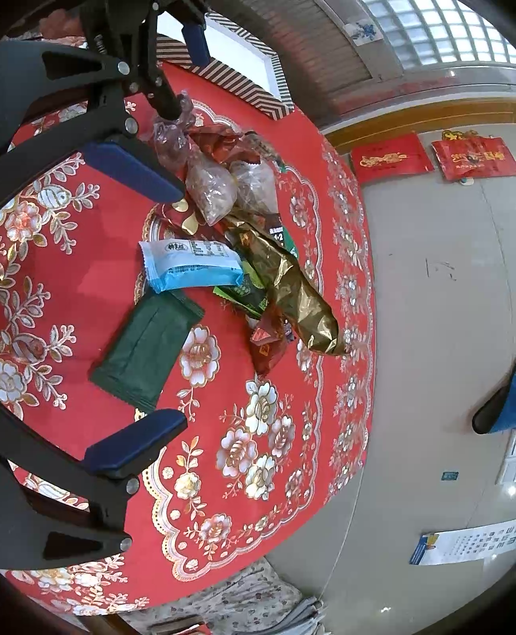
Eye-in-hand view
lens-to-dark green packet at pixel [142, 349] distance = 15.4 centimeters.
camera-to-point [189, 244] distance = 17.3 centimeters.
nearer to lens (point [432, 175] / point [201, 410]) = Point [201, 410].
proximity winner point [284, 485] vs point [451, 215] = Point [284, 485].
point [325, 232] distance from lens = 39.6 centimeters.
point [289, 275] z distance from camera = 20.4 centimeters.
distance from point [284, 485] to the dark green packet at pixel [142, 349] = 27.3 centimeters.
